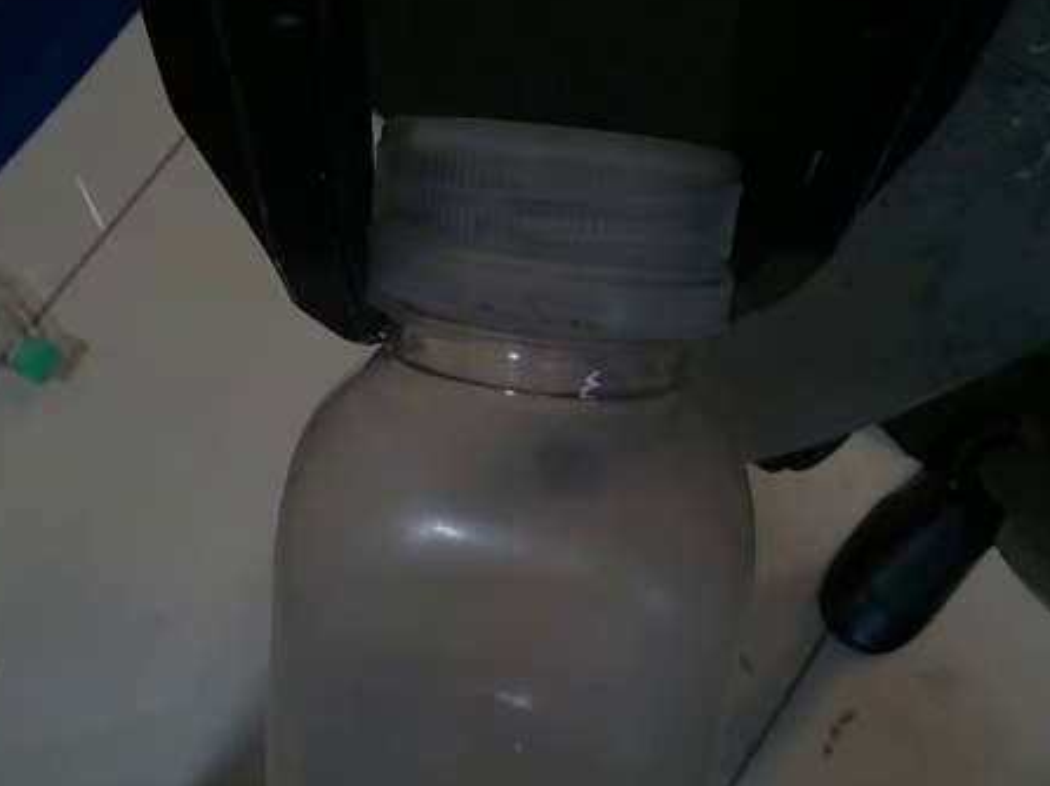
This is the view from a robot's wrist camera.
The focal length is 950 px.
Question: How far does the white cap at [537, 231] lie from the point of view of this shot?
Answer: 8.0 cm

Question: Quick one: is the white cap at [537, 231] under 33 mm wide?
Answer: yep

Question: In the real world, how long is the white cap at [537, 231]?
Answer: 3.2 cm

